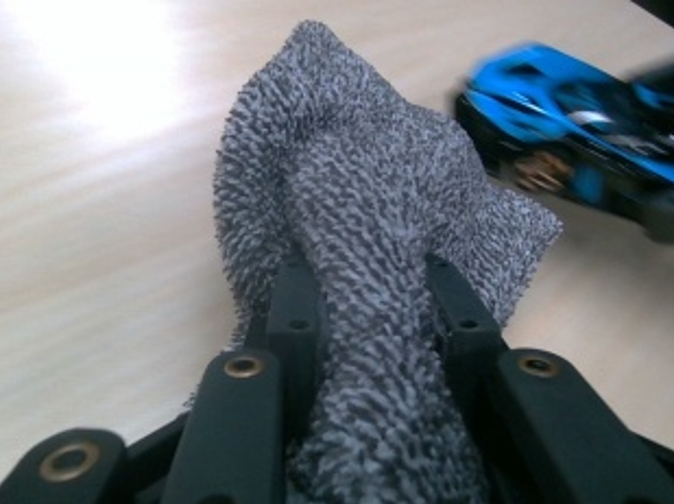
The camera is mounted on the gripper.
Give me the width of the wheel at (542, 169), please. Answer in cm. 1.9 centimetres
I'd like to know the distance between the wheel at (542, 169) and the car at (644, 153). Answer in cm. 3.7 centimetres
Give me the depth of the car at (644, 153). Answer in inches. 6.6 inches
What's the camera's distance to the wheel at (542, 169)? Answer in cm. 17.0 centimetres
